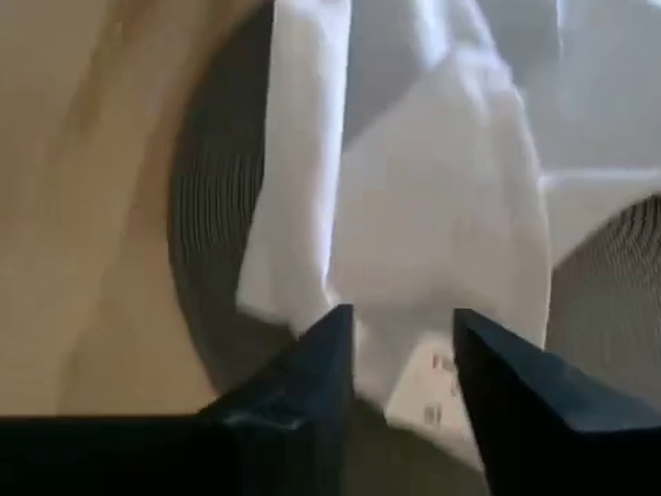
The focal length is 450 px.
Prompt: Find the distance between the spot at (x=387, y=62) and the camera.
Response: Around 9.3 inches

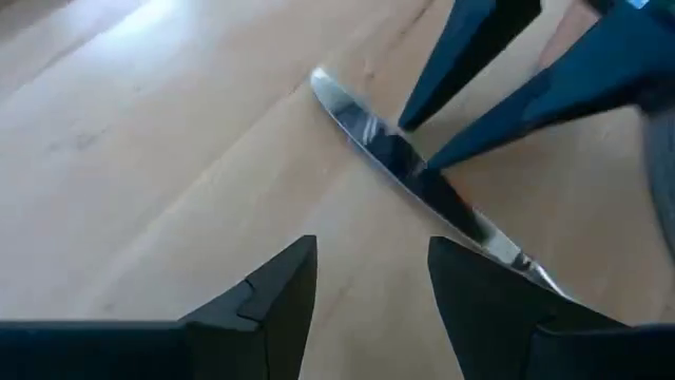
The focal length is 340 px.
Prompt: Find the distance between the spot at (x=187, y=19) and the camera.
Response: Around 6.9 inches

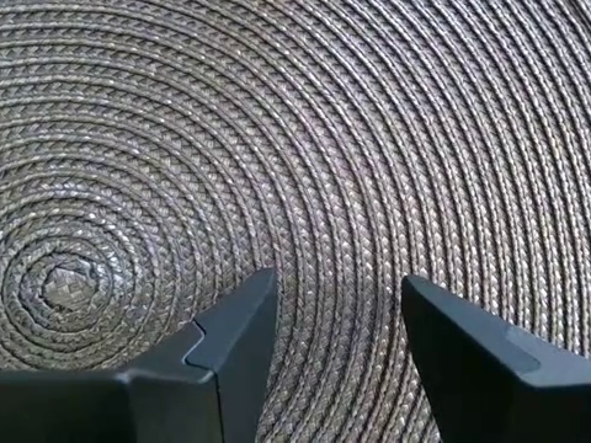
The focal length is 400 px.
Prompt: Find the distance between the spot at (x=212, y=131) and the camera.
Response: Around 4.4 inches

